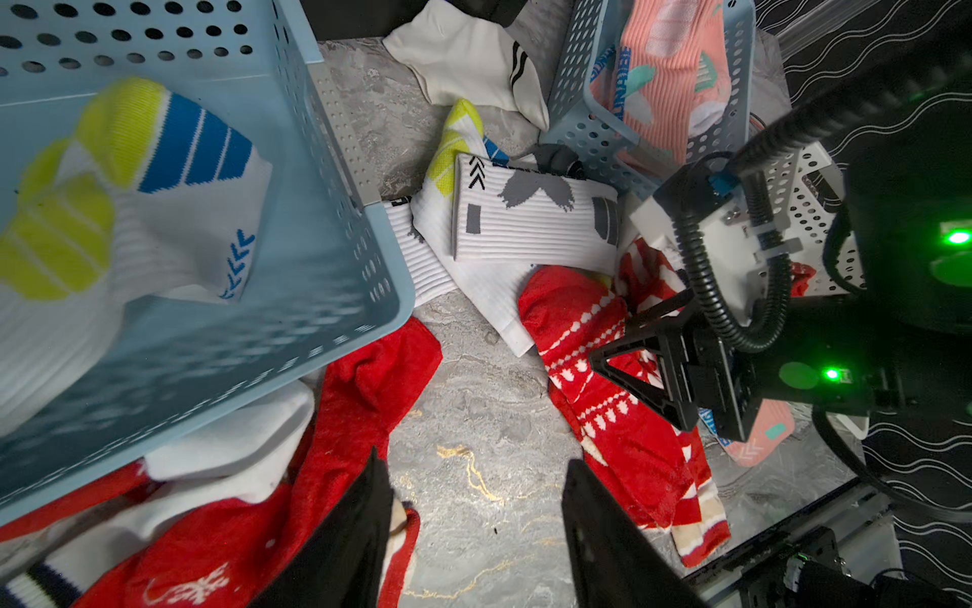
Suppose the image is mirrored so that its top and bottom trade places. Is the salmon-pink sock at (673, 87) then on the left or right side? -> right
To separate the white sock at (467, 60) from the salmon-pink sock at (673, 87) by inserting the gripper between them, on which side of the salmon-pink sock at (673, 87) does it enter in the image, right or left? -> left
